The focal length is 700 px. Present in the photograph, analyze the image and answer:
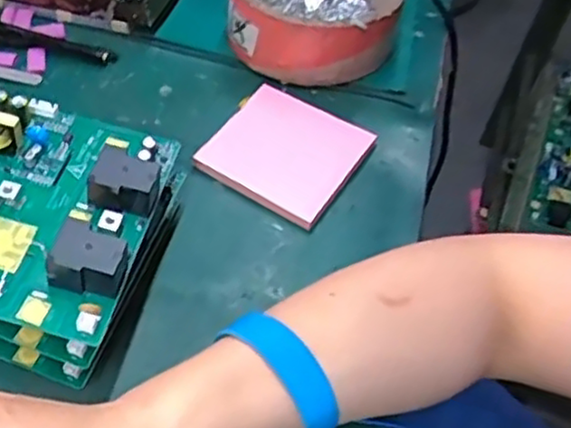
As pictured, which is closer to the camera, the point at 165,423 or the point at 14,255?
the point at 165,423

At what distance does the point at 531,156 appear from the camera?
107.3 cm

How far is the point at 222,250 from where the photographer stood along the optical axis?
0.408m

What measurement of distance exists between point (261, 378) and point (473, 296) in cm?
10.6

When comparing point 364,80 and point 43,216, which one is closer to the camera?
point 43,216

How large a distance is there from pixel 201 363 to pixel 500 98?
1.175 metres

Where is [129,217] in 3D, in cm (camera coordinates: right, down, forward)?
(-7.8, 0.2, 34.5)

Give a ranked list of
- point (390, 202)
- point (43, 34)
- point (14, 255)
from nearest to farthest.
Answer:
point (14, 255), point (390, 202), point (43, 34)

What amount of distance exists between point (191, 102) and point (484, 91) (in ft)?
3.249

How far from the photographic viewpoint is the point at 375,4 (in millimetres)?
534

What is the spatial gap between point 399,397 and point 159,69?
283 millimetres

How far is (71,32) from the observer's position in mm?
498

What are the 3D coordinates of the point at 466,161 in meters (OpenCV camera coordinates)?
(0.363, -0.108, 1.483)

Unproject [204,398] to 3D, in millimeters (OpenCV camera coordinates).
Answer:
(-34, 76, 288)

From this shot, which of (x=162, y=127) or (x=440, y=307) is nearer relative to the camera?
(x=440, y=307)

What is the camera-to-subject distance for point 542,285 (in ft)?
1.100

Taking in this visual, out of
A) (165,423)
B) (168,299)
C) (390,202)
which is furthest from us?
(390,202)

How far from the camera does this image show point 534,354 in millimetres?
338

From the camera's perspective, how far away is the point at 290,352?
30.7cm

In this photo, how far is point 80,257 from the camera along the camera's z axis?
1.003ft

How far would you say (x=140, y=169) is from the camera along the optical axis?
34.3 centimetres

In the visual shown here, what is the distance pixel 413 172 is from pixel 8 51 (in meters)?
0.295

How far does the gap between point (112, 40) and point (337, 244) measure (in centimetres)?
22.7
